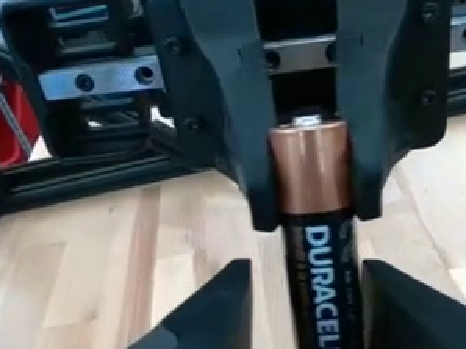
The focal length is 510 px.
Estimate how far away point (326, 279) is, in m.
0.094
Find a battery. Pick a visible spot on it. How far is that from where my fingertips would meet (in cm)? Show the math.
Where the fingertips would meet: at (309, 275), depth ≈ 10.9 cm
Battery: at (308, 141), depth ≈ 9.0 cm
Ahead = object depth - fingertip depth = 9.0 - 10.9 = -1.9 cm
Right of the fingertips ≈ -0.2 cm
Down from the fingertips ≈ -2.7 cm
Straight-line distance = √(ahead² + right² + down²) = √((-1.9)² + (-0.2)² + (-2.7)²) = 3.3 cm
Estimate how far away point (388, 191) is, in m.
0.475
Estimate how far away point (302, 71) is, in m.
0.156
